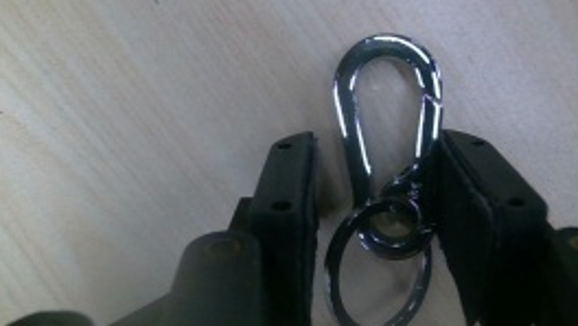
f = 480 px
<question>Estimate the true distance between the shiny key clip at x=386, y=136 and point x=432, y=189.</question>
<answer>Roughly 1.7 cm in a straight line.</answer>
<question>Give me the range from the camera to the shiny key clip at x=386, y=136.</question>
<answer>10.2 cm or so.</answer>
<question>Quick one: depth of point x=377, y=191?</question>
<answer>The depth is 9.4 cm.</answer>
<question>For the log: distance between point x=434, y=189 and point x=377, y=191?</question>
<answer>1.1 cm</answer>
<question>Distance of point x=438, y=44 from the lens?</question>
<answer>I'd say 10.3 cm.</answer>
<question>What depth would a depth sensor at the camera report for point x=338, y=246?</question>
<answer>Looks like 9.3 cm.</answer>
